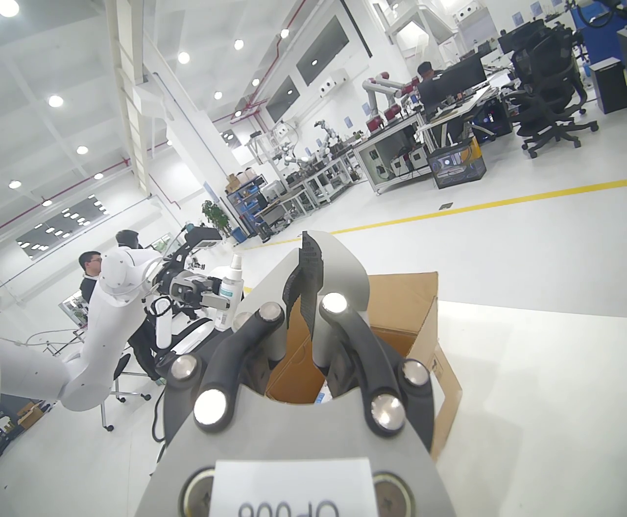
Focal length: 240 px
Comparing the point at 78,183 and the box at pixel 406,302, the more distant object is the point at 78,183.
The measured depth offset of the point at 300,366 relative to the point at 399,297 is 0.10 meters.
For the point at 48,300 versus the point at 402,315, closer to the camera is the point at 402,315.
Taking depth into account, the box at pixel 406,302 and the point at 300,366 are 0.31 meters apart.
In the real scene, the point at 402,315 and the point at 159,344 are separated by 2.34 meters, point to point.
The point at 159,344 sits 2.10 meters from the camera.
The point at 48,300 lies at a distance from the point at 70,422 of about 4.16 meters.
